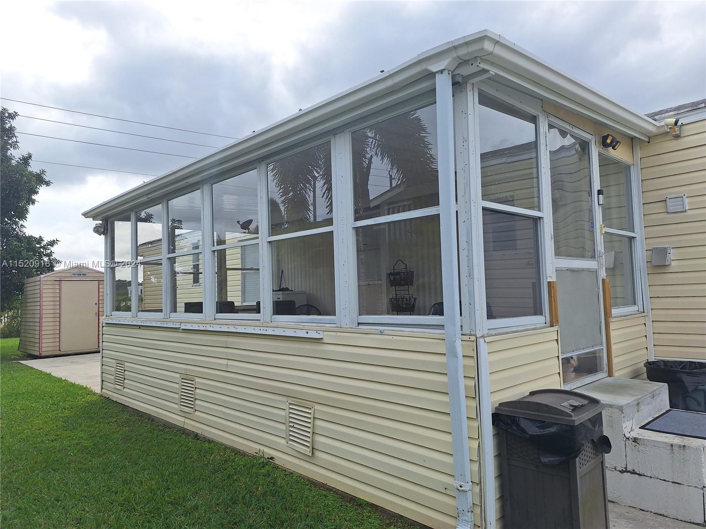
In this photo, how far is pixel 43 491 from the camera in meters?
3.65

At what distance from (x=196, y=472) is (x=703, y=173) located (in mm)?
5080

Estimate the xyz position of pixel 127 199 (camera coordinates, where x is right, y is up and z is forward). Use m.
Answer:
(-3.10, 0.90, 6.30)

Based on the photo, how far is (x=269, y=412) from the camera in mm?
3988

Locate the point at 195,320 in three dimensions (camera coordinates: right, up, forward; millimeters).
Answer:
(-1756, -621, 5086)

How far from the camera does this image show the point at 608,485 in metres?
2.98

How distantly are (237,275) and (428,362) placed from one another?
248 centimetres

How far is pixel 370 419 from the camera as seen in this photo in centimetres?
309

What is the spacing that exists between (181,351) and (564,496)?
4.22 meters

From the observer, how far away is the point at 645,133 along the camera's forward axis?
4.24 m

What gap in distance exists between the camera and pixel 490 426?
253cm

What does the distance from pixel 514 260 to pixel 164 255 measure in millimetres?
4486

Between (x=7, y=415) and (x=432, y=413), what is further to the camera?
(x=7, y=415)

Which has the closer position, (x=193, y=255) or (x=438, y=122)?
(x=438, y=122)

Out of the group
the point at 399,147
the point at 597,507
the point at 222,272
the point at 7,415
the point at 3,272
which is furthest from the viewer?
the point at 3,272

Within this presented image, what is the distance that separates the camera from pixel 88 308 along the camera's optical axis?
12562mm

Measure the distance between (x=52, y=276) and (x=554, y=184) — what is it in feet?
42.3

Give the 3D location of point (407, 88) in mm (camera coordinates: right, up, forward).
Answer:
(340, 1105, 2871)

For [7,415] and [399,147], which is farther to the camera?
[7,415]

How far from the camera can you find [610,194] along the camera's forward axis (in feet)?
13.8

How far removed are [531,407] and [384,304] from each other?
115 cm

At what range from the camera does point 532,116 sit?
10.5ft

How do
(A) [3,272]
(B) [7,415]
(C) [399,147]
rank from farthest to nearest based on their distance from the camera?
(A) [3,272]
(B) [7,415]
(C) [399,147]
